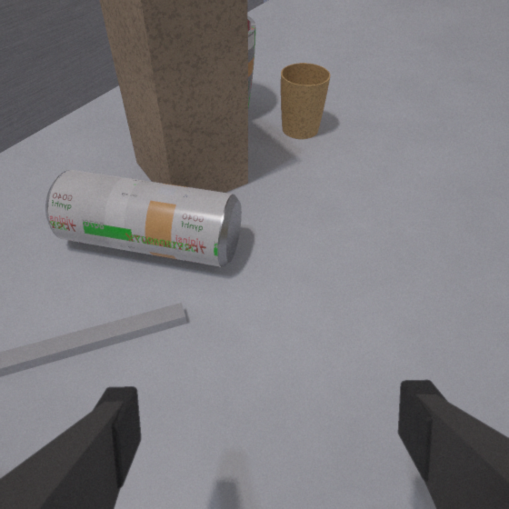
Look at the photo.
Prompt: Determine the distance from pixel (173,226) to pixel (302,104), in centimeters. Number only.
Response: 19.6

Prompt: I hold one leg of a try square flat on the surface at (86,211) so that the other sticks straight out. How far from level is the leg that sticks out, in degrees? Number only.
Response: 41

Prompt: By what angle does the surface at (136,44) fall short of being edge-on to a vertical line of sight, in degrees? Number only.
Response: 0

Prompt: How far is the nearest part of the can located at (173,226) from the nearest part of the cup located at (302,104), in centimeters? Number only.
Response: 14.2

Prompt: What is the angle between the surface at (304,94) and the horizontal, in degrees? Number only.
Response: 87

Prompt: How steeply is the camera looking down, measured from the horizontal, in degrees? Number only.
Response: 48

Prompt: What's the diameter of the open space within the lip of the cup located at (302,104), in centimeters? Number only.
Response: 4.4

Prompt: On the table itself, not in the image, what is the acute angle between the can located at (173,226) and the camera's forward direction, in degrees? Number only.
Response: 78

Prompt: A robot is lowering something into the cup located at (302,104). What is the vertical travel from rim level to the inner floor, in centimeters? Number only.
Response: 5.5

